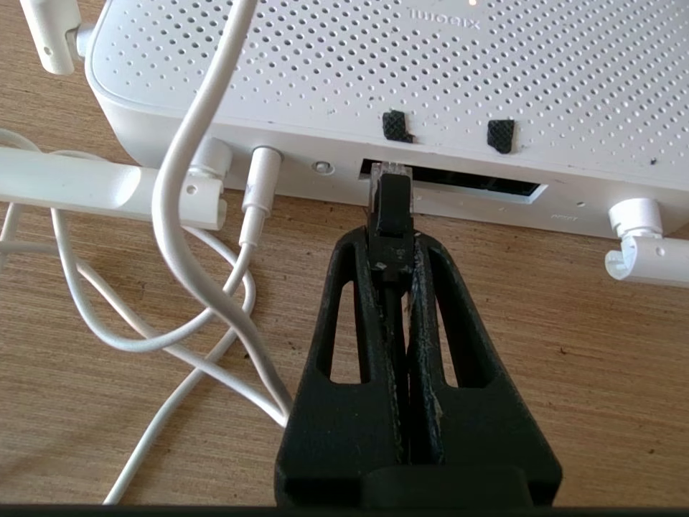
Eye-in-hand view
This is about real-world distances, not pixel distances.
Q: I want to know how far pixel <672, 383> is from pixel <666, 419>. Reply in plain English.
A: As the crow flies, pixel <672, 383> to pixel <666, 419> is 1.2 centimeters.
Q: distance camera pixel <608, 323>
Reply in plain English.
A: The camera sees pixel <608, 323> at a depth of 14.9 centimeters.
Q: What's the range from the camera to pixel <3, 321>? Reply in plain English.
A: Pixel <3, 321> is at a depth of 13.1 centimeters.
